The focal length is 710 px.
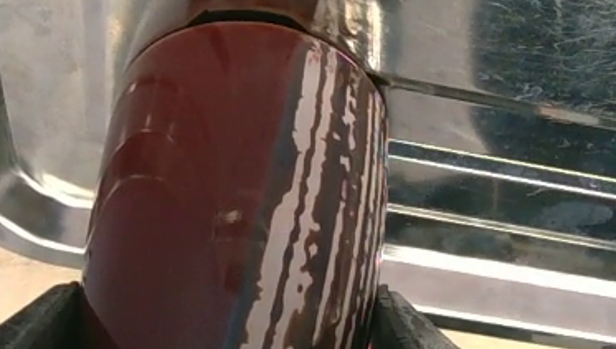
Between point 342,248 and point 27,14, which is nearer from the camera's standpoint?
point 342,248

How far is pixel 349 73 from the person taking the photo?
0.144m

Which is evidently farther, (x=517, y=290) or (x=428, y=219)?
(x=517, y=290)

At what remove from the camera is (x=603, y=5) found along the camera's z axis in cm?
14.5

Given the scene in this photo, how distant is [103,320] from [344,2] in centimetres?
7.9

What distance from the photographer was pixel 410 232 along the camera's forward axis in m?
0.206

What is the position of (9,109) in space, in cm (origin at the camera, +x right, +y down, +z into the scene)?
(-7.5, -1.6, 17.4)

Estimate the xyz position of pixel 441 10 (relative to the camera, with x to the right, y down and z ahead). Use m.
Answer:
(0.027, -0.033, 0.148)

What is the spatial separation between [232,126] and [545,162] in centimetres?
9.2

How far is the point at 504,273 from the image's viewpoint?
21.9 centimetres

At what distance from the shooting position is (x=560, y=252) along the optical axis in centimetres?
21.0

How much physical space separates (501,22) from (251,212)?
69 mm

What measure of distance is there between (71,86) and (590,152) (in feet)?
0.417

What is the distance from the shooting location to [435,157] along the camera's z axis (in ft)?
0.596

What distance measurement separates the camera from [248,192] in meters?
0.121

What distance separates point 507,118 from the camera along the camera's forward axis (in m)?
0.170

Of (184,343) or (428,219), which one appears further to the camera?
(428,219)
